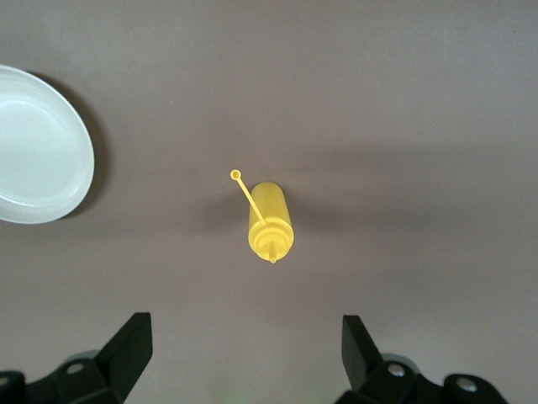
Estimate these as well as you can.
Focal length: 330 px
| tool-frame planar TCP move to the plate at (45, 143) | Left: 28.3 cm, then up: 10.8 cm. |
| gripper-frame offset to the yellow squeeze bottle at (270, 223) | Right: 1.2 cm, then up: 2.0 cm, then forward: 17.0 cm. |
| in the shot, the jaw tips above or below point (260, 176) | Below. |
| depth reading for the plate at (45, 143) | 42.4 cm. |
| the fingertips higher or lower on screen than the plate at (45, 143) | Lower. |
